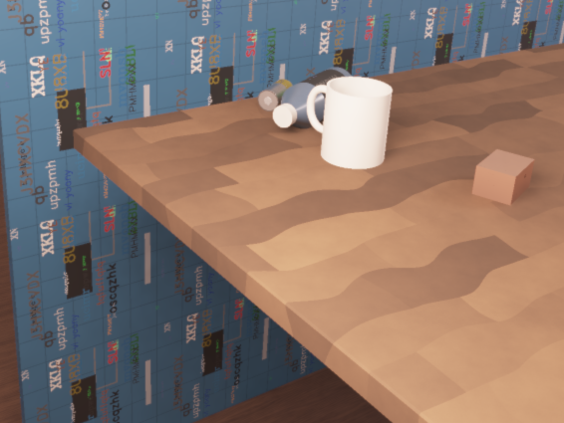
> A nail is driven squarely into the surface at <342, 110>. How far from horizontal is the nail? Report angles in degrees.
roughly 0°
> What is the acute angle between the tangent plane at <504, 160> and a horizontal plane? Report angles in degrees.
roughly 0°
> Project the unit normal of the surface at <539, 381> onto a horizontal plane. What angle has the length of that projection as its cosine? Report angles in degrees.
roughly 90°
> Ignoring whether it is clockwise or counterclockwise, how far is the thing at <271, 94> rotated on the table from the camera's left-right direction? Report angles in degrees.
roughly 67°
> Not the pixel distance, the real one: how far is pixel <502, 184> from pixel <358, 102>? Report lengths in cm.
roughly 20 centimetres
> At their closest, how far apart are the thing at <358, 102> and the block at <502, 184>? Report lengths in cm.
roughly 13 centimetres
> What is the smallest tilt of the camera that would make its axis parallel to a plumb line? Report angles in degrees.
roughly 63°
